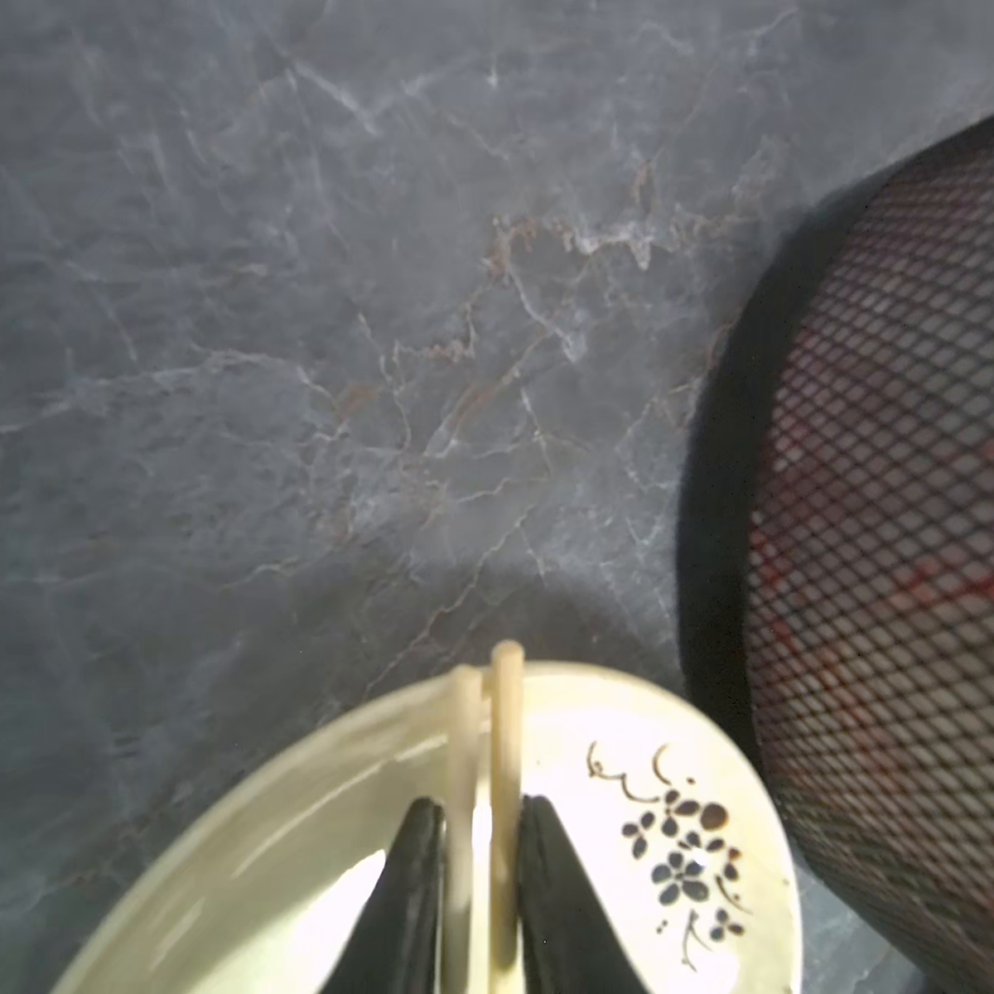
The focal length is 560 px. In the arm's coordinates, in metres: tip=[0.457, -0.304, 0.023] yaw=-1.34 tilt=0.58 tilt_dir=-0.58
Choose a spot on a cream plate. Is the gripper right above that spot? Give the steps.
Cream plate: pixel (237, 916)
Where the gripper would land: (478, 817)
Error right in the image ≈ -0.038 m
Error up in the image ≈ -0.010 m
Image right, in the arm's axes = (cos(yaw), sin(yaw)) = (cos(-1.34), sin(-1.34)) = (0.229, -0.973)
Image up, in the arm's axes = (-sin(yaw), cos(yaw)) = (0.973, 0.229)
Move = error right × image right + error up × image up = -0.038 × (0.229, -0.973) + (-0.010) × (0.973, 0.229) = (-0.018, 0.035) m
Target = tip + move = (0.457, -0.304) + (-0.018, 0.035) = (0.439, -0.269) m
Length of the move = √((-0.018)² + 0.035²) = 0.039 m
Lined up (within 0.02 m)? 0.039 ≥ 0.02, so no
